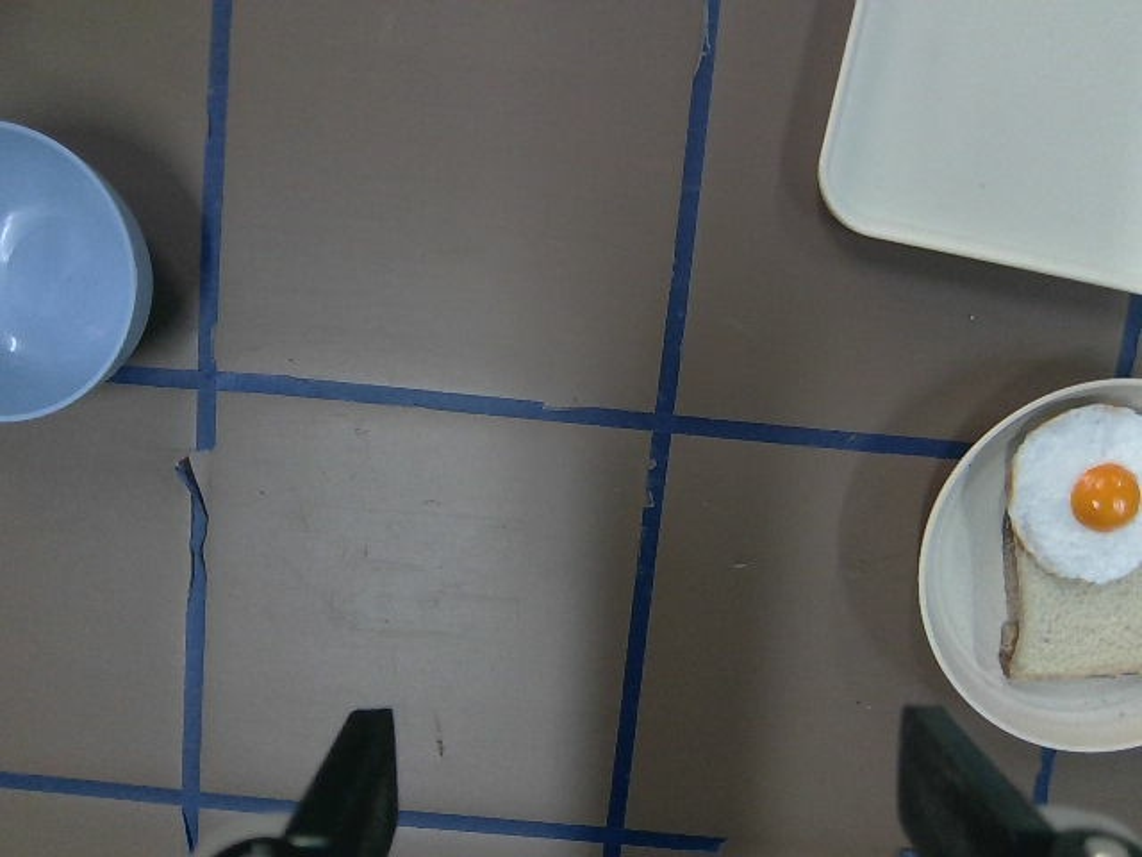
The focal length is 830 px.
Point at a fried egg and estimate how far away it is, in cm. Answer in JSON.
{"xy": [1076, 468], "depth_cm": 41.5}
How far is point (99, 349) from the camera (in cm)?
41.3
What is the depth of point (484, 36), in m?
0.41
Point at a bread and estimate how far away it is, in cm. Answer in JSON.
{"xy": [1067, 629], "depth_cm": 43.7}
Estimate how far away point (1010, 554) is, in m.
0.43
